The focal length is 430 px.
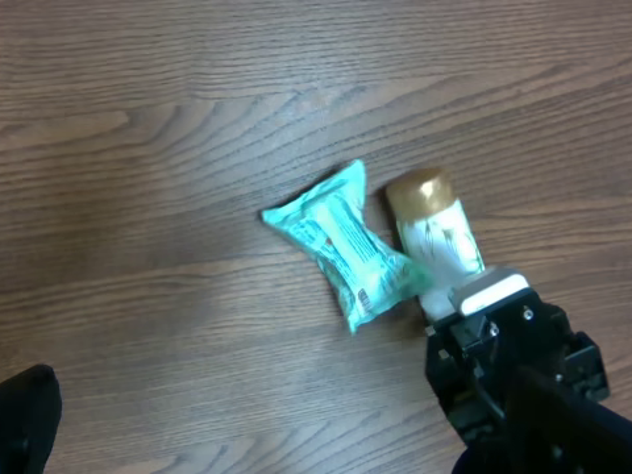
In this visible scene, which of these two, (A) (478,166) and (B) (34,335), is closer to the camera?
(B) (34,335)

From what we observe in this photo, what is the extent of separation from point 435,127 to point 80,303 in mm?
321

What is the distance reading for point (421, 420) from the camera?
0.408 meters

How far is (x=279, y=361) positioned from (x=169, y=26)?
0.917ft

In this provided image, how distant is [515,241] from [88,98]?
1.234 feet

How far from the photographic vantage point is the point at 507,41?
372 mm

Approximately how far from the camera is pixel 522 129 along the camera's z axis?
0.387 metres

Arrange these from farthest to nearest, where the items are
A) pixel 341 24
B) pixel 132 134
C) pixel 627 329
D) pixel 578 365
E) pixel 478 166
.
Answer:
pixel 627 329, pixel 478 166, pixel 341 24, pixel 132 134, pixel 578 365

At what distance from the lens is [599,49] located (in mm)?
393

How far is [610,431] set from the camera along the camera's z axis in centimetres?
7.0

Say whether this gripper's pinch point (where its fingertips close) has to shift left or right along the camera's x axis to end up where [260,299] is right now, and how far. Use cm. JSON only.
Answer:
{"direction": "left", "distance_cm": 3.7}

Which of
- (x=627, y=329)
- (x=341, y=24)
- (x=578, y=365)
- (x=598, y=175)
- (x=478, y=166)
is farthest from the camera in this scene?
(x=627, y=329)

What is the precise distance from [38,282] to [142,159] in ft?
0.408

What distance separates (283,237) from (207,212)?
0.065 m

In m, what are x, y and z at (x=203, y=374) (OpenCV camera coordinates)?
(-0.095, 0.116, 0.352)

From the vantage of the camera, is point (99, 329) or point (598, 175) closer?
point (99, 329)

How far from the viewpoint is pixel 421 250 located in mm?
344

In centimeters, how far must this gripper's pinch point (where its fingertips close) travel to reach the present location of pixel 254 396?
29.3

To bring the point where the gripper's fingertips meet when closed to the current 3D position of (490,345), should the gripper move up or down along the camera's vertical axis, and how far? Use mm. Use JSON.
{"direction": "down", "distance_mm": 29}

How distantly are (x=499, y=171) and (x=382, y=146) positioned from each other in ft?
0.362

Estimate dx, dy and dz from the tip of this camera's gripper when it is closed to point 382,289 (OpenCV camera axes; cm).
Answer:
(6.1, 0.7, 24.8)

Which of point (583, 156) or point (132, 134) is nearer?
point (132, 134)

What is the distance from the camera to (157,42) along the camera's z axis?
0.306 m

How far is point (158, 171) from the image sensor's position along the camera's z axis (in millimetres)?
319

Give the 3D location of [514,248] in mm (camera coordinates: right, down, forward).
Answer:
(178, 10, 403)

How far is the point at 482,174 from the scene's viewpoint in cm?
38.4

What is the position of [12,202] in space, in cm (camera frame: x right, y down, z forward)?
(-22.6, -2.6, 29.7)
